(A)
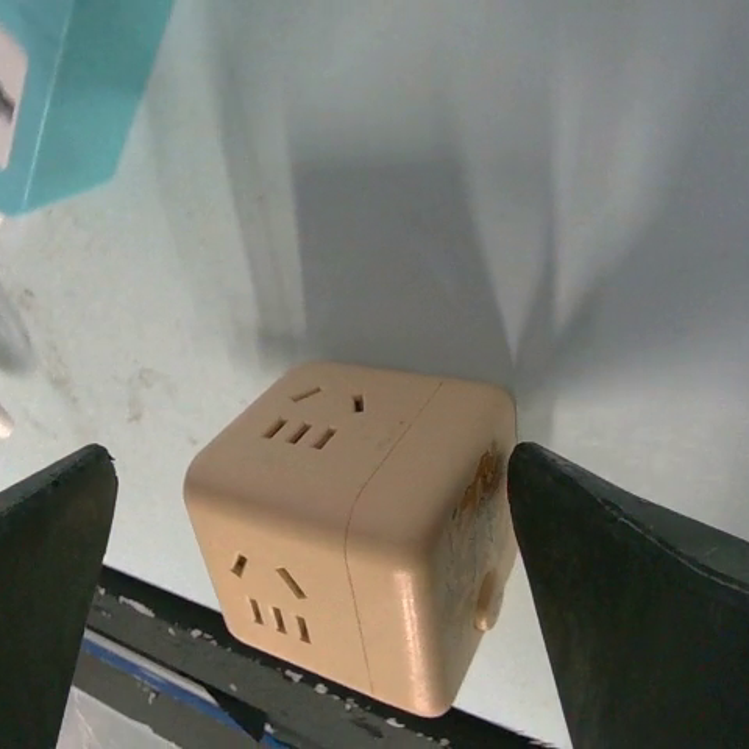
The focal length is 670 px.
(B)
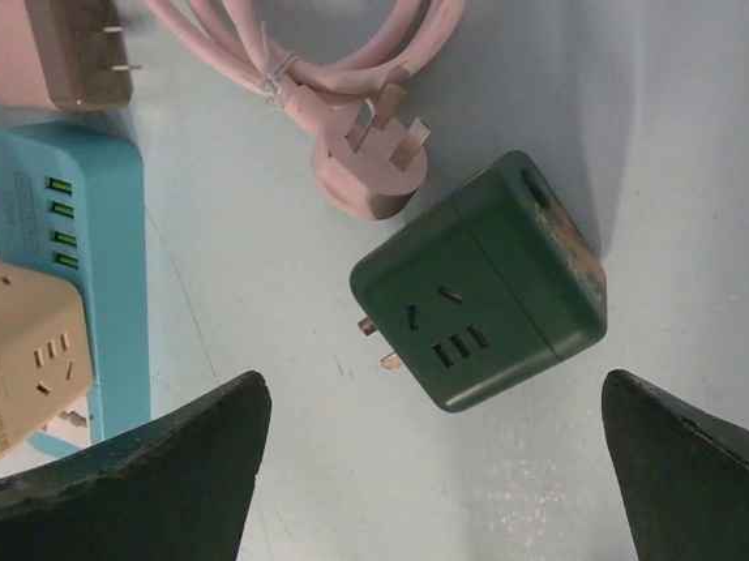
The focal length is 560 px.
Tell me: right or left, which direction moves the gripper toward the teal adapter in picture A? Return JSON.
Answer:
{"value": "left"}
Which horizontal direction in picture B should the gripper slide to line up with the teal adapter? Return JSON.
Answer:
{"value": "left"}
